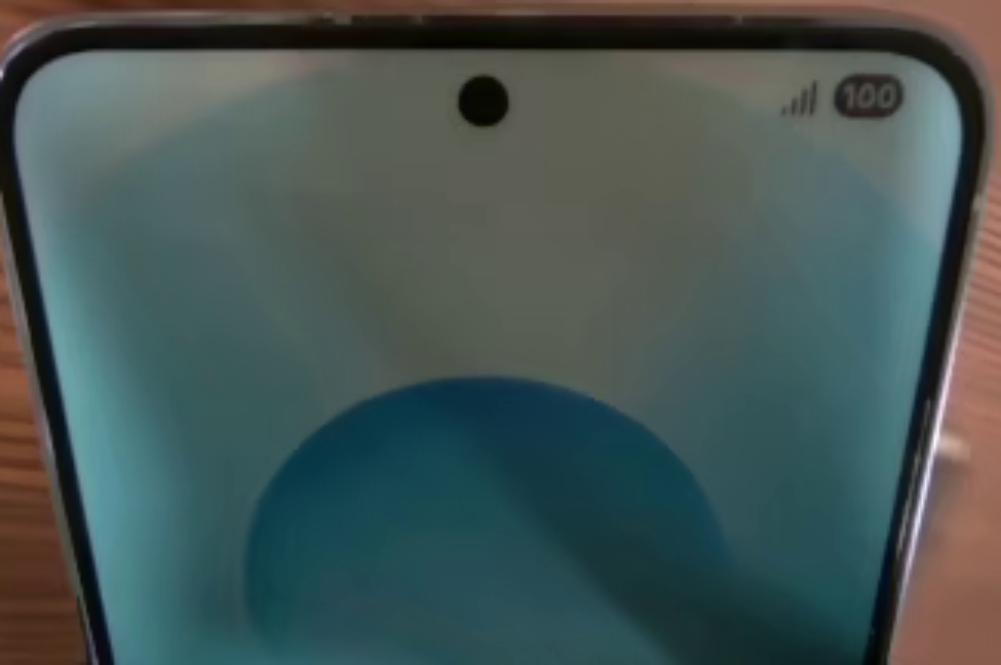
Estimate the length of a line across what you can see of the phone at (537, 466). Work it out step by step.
True span: about 6.8 cm
Endpoints: (50, 466), (925, 466)
Span in the image = 925 - 50 = 875 px
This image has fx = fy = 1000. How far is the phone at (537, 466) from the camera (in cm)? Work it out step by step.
Depth = focal length * true span / span in the image = 1000 * 6.8 / 875 = 7.8 cm
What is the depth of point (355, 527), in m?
0.08
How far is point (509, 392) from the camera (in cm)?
7.5
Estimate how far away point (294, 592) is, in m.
0.08
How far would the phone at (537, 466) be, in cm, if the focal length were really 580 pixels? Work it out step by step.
Depth = focal length * true span / span in the image = 580 * 6.8 / 875 = 4.5 cm
